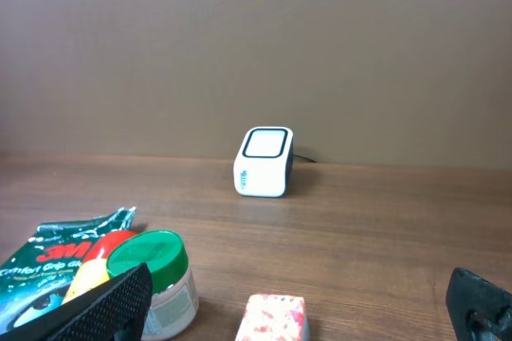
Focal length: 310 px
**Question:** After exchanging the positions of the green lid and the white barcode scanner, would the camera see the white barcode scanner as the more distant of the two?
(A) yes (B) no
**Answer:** (B)

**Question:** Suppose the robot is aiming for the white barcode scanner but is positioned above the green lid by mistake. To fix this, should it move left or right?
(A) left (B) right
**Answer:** (B)

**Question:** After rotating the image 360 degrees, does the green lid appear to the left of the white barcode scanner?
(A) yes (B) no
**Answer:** (A)

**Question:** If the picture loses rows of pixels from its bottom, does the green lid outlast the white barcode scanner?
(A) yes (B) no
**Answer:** (B)

